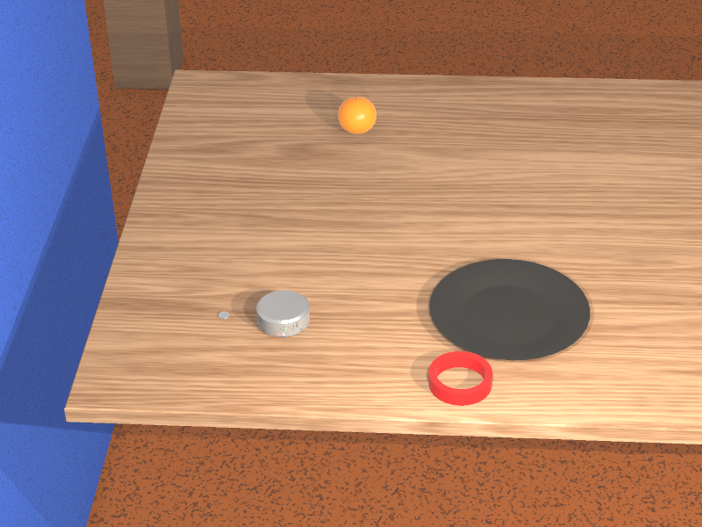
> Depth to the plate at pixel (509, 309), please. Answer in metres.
2.32
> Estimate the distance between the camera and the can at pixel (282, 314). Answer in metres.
2.27
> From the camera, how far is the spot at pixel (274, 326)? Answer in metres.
2.26
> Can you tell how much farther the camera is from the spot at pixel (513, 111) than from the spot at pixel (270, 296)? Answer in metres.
0.51
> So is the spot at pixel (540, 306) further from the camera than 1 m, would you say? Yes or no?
yes
